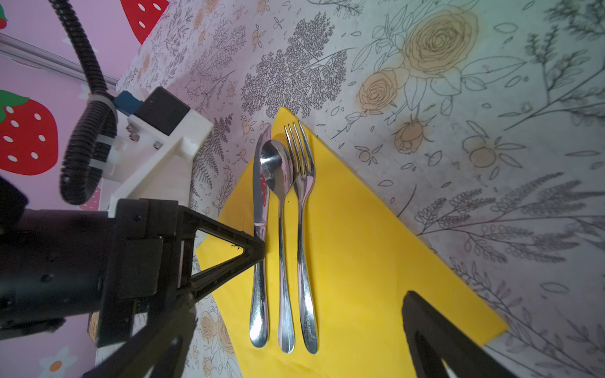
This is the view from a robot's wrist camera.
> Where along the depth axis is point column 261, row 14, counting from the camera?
23.9 cm
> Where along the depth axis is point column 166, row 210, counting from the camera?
12.2 cm
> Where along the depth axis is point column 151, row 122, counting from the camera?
15.0 cm
